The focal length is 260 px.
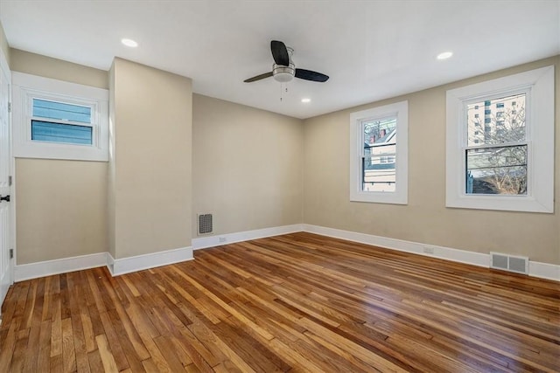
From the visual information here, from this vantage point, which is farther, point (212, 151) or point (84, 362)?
point (212, 151)

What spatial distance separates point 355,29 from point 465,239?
131 inches

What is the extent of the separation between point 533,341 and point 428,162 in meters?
2.81

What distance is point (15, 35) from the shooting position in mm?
2740

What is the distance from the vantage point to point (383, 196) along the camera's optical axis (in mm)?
4750

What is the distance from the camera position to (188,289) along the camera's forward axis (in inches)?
111

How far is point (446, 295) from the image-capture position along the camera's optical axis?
2.68 metres

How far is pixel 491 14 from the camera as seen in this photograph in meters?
2.34

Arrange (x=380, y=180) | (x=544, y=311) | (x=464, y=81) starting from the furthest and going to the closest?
(x=380, y=180), (x=464, y=81), (x=544, y=311)

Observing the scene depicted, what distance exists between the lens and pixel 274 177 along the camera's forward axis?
5707mm

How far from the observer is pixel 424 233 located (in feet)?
13.8

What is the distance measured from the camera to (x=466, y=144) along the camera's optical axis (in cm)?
383

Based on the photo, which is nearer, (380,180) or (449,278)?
(449,278)

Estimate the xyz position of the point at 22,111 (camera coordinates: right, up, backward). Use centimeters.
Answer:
(-310, 90, -307)

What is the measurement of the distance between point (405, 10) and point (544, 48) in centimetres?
202

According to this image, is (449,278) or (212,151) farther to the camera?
(212,151)

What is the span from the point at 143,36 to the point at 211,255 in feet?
10.2

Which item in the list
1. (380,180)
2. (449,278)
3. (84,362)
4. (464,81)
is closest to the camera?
(84,362)

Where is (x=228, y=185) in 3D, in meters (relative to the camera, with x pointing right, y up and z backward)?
(-0.99, 0.02, -4.96)

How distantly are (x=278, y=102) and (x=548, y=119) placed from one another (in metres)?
3.89

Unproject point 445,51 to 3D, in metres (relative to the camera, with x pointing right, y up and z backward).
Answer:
(1.94, 1.58, -2.99)

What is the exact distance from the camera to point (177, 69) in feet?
11.6

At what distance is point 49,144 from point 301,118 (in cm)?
465
